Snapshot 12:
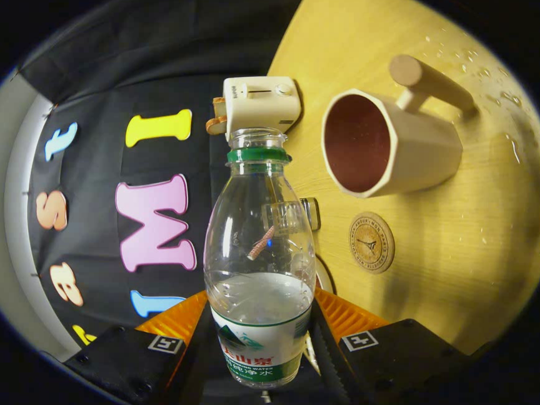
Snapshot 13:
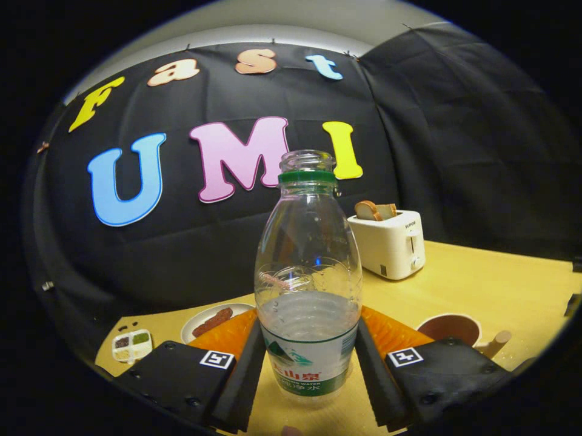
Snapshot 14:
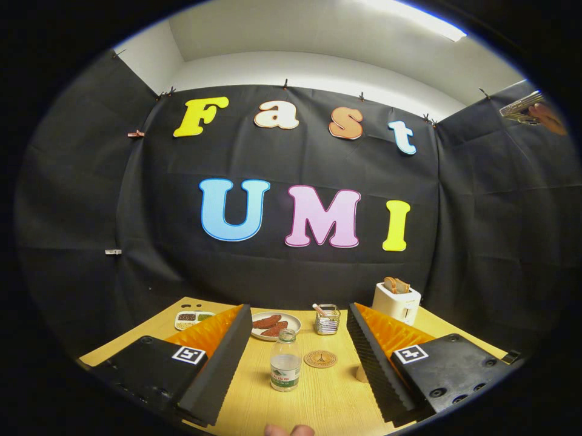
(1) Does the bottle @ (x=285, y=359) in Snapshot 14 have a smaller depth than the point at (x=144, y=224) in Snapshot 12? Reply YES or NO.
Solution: YES
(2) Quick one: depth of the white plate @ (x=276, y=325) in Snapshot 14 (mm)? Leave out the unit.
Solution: 603
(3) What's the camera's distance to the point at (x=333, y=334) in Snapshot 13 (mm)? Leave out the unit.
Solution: 83
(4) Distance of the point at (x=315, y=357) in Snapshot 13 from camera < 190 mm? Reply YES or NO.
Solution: YES
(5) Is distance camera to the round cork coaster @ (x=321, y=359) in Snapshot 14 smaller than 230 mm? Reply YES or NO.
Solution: NO
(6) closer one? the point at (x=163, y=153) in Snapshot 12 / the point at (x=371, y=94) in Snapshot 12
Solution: point at (x=371, y=94) in Snapshot 12
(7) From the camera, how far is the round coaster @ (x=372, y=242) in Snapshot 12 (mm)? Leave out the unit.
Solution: 225
